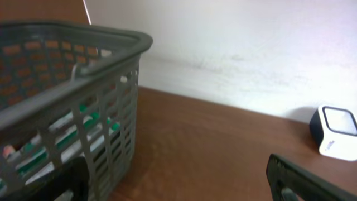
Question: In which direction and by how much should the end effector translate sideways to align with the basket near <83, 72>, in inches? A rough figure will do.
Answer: left by 4

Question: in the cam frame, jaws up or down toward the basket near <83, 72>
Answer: up

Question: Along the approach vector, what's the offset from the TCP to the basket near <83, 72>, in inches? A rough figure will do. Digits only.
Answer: 4

